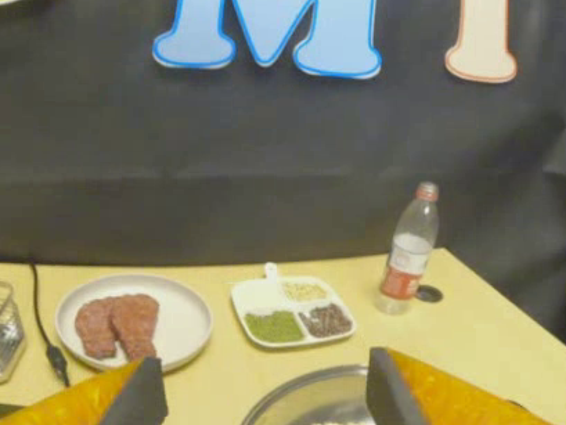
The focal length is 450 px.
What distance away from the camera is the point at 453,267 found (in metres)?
0.843

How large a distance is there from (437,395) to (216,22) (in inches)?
24.25

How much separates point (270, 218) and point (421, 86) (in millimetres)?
375

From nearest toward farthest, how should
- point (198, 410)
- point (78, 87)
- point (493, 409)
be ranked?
point (493, 409), point (198, 410), point (78, 87)

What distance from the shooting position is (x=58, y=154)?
603mm

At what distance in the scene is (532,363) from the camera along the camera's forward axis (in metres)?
0.573

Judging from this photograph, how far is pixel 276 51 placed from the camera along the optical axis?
632 millimetres

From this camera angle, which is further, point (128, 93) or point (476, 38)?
point (476, 38)

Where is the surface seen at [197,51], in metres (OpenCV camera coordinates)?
(-0.125, -0.265, 0.599)

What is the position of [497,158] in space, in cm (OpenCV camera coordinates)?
(46.0, -12.0, 86.0)

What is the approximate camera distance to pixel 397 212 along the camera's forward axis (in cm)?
84.3

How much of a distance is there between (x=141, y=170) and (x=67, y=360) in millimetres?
342

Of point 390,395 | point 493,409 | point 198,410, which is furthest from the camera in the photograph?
point 198,410

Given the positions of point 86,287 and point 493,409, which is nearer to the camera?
point 493,409

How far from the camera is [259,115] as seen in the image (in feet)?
2.195

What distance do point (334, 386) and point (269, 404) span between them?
0.263 ft

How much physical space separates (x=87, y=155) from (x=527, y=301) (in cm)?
106.0

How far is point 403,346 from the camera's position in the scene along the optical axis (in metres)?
0.616

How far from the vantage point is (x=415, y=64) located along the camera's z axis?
0.701 metres

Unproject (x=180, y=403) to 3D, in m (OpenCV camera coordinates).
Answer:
(-0.117, 0.262, 0.474)

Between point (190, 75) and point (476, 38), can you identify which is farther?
point (476, 38)

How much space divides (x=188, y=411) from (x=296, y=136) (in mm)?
491

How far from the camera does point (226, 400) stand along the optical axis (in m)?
0.490
